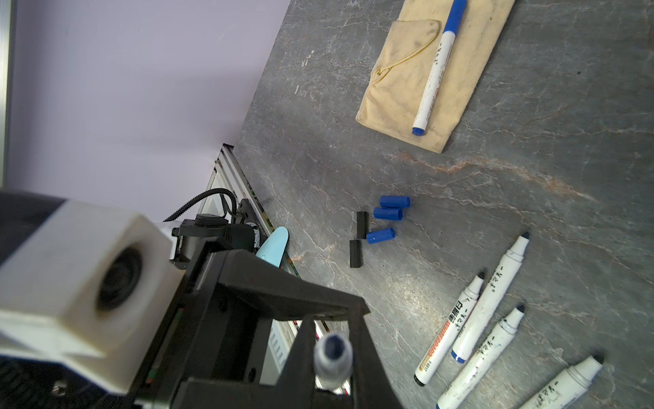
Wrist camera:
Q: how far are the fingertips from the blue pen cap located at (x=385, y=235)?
Distance from the claw tips to the blue pen cap located at (x=385, y=235) is estimated at 19.4 centimeters.
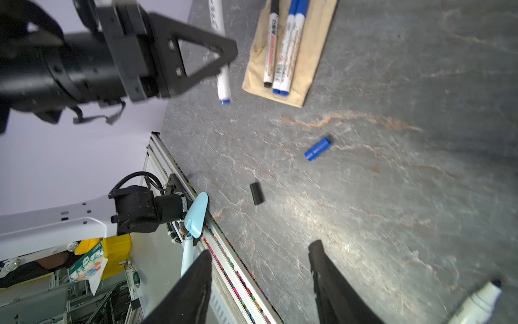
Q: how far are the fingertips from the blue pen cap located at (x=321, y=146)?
Distance from the claw tips to the blue pen cap located at (x=321, y=146) is estimated at 16.8 centimeters.
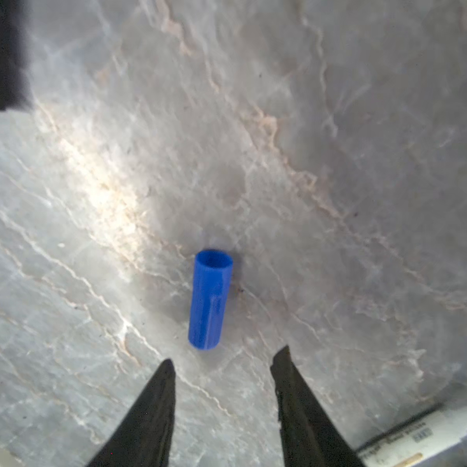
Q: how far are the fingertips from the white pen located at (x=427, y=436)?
Distance from the claw tips to the white pen located at (x=427, y=436) is estimated at 12.2 centimeters.
